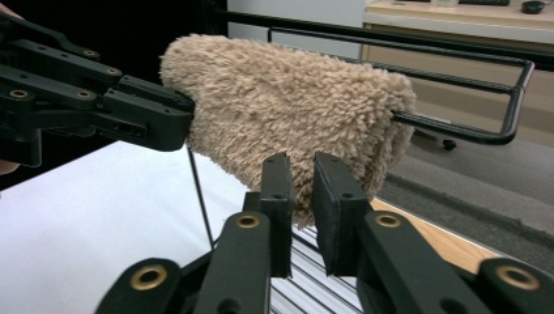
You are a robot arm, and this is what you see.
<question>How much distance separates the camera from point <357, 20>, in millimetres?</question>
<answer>1243 millimetres</answer>
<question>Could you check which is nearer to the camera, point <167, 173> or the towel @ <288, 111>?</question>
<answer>the towel @ <288, 111></answer>
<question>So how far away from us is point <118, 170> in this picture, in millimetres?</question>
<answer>519 millimetres</answer>
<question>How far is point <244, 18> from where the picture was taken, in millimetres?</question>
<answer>1281 millimetres</answer>
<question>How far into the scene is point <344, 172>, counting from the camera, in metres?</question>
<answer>0.087 metres</answer>
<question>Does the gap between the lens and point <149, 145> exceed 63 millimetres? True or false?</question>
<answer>true</answer>
